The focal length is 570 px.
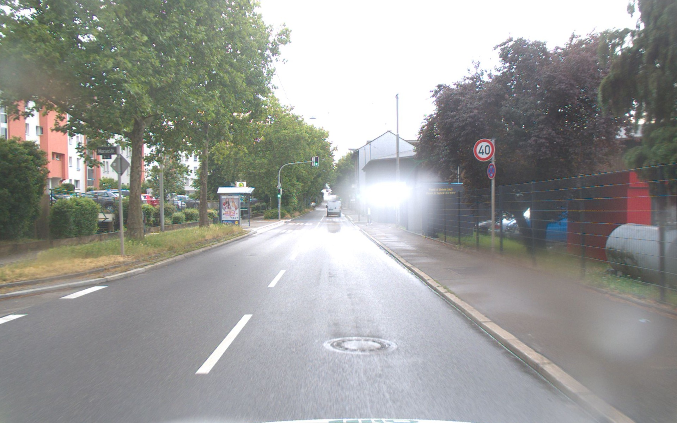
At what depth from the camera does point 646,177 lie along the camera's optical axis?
28.7 ft

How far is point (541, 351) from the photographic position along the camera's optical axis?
5903mm

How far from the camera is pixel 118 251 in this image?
15268 millimetres

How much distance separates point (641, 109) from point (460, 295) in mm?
4015

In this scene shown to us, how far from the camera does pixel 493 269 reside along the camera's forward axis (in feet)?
42.9

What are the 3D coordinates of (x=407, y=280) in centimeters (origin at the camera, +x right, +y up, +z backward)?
(139, -149, -1237)

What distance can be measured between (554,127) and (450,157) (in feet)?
13.2

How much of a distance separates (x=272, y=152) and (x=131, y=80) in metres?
55.9

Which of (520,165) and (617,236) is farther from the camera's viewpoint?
(520,165)

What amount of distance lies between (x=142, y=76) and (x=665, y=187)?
12.7m

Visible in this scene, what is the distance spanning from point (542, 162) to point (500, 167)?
166cm

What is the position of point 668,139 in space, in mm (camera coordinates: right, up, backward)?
(4840, 970, -8490)

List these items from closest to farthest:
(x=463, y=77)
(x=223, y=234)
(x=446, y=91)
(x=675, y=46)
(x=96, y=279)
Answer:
(x=675, y=46) → (x=96, y=279) → (x=446, y=91) → (x=463, y=77) → (x=223, y=234)

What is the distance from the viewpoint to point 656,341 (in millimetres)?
5949

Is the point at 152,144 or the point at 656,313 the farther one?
the point at 152,144

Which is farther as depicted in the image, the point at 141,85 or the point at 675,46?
the point at 141,85

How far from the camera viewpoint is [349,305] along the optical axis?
9062mm

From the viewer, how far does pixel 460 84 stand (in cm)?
1679

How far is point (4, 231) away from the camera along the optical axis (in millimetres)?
21100

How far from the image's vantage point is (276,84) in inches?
1291

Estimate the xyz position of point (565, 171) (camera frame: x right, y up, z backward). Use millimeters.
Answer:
(5951, 936, -15285)

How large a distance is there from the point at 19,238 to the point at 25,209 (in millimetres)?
1090

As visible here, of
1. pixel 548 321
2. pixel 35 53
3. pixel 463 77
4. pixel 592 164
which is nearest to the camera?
pixel 548 321
